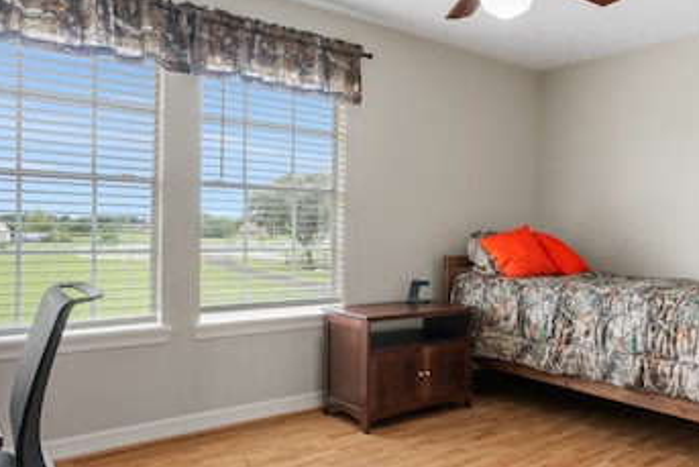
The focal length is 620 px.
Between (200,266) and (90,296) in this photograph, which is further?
(200,266)

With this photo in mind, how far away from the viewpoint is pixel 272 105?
12.3 feet

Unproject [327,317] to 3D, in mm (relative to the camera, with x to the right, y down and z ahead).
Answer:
(-116, 505, 3792)

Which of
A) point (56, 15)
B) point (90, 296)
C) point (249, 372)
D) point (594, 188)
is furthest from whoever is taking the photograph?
point (594, 188)

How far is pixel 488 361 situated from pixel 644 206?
1.63 m

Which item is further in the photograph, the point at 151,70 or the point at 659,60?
the point at 659,60

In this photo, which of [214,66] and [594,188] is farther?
[594,188]

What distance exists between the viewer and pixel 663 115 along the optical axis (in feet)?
13.3

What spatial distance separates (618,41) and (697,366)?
96.0 inches

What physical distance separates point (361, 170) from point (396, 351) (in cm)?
120

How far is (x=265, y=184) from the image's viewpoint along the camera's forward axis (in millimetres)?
3745

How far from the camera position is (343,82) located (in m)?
3.85

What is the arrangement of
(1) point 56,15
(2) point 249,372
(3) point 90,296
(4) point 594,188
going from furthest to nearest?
(4) point 594,188
(2) point 249,372
(1) point 56,15
(3) point 90,296

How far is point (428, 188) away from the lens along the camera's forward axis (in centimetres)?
432

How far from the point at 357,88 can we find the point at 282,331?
1.56 meters

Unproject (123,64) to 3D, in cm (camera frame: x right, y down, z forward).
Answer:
(-110, -84, 329)

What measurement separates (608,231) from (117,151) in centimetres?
332

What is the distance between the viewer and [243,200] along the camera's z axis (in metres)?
3.68

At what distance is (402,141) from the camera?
4186 mm

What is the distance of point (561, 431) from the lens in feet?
11.0

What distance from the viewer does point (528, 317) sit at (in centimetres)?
359

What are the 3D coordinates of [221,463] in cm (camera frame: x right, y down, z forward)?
(-59, 109, 306)

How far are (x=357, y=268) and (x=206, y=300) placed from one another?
0.95m
